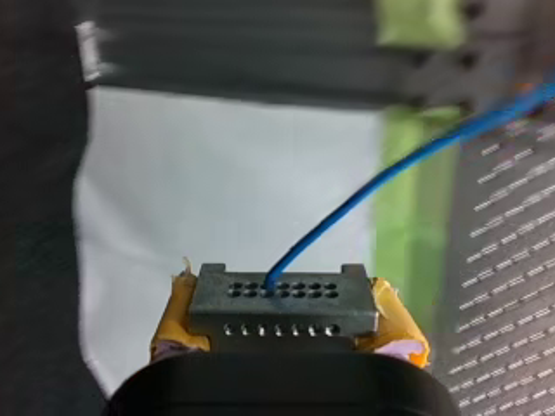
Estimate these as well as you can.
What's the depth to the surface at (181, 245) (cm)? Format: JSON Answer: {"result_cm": 51.0}
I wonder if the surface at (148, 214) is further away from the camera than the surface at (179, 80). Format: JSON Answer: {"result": true}
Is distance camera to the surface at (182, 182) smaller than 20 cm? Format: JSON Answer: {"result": false}
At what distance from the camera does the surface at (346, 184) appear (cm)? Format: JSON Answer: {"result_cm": 40.1}
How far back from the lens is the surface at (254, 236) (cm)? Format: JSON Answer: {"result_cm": 46.1}
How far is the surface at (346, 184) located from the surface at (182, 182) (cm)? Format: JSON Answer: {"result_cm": 16.1}
